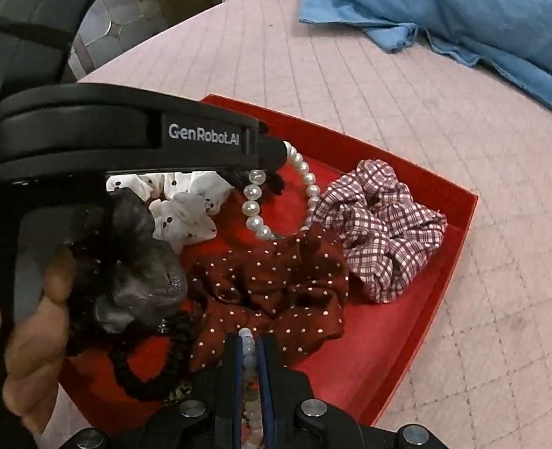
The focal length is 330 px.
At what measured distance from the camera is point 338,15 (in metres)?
0.445

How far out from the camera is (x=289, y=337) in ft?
0.444

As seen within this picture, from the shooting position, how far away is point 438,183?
19.5 cm

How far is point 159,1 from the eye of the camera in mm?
831

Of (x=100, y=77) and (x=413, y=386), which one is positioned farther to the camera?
(x=100, y=77)

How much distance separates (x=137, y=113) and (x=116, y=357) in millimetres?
148

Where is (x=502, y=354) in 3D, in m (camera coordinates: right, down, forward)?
(0.137, 0.072, 0.151)

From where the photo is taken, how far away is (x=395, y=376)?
5.11 inches

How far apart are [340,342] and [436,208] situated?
11.2 cm

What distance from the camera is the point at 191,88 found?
369 millimetres

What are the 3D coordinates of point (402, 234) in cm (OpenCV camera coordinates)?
(7.1, 0.4, 17.7)

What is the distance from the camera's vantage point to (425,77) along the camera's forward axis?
13.83 inches

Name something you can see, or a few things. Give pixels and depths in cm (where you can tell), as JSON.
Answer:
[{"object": "black hair tie", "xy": [153, 369]}, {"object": "dark red dotted scrunchie", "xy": [272, 283], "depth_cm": 15.2}, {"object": "pale bead bracelet", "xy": [253, 412]}, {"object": "grey scrunchie", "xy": [137, 262], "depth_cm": 15.3}]

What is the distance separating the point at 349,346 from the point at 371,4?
51.2 centimetres

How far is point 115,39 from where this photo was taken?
793 mm

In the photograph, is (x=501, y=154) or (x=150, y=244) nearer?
(x=150, y=244)

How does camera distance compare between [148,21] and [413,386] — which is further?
[148,21]

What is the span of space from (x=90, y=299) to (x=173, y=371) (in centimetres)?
5.7
